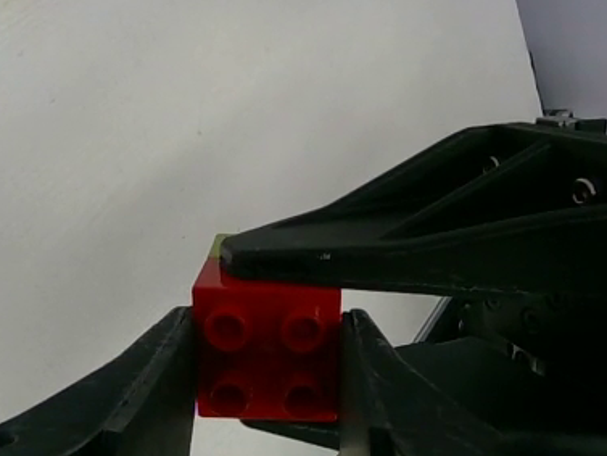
quick q: the surface at column 74, row 245 under 5.7 inches from the cam?
Answer:
no
quick q: the surface at column 295, row 274 under 9 inches from the cam?
Answer:
yes
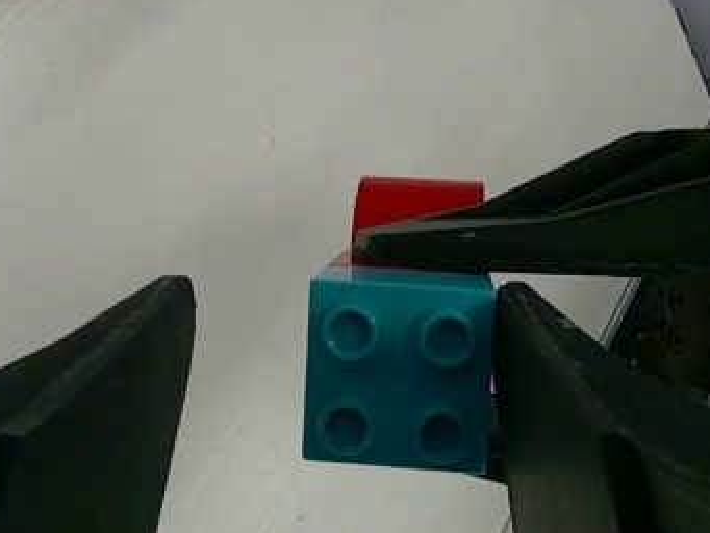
quick q: the surface at column 600, row 1 under 10 inches from the cam?
Answer:
no
quick q: the surface at column 434, row 296 under 13 inches from the cam?
Answer:
yes
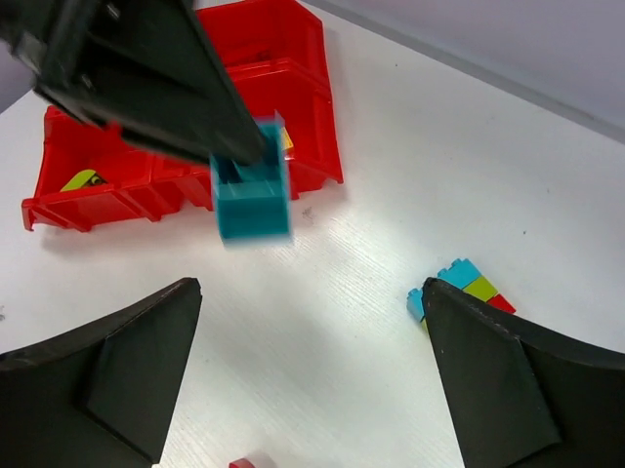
quick q: the surface at column 218, row 175 under 20 inches from the cam?
Answer:
yes
quick q: the surface at column 140, row 293 under 26 inches from the cam?
Answer:
yes
